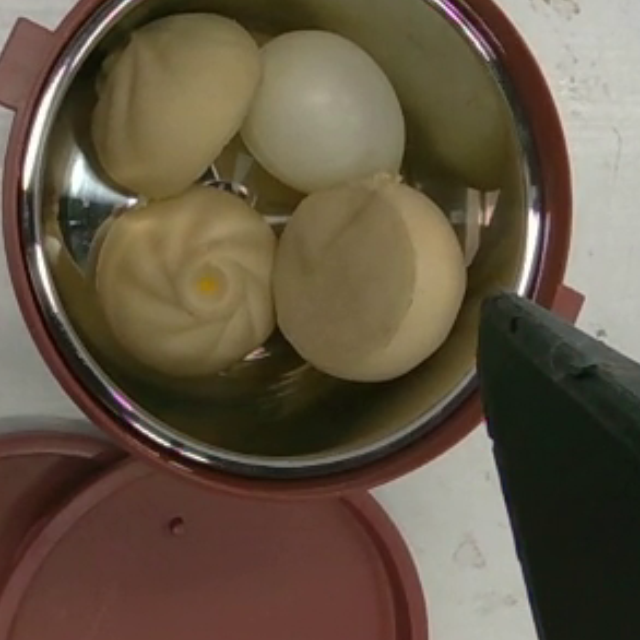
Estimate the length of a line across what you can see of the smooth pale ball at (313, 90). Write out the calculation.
Physical size: about 4.7 cm
Endpoints: (299, 33), (336, 183)
Size in pixels = sqrt((336 - 299)^2 + (183 - 33)^2) = 154 px
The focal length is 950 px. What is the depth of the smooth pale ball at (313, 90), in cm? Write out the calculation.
Distance from the camera = focal length * physical size / size in pixels = 950 * 4.7 / 154 = 29.0 cm
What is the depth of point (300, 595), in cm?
31.4
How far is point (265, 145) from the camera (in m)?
0.285
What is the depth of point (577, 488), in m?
0.105
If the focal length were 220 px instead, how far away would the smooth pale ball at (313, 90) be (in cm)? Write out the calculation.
Distance from the camera = focal length * physical size / size in pixels = 220 * 4.7 / 154 = 6.7 cm
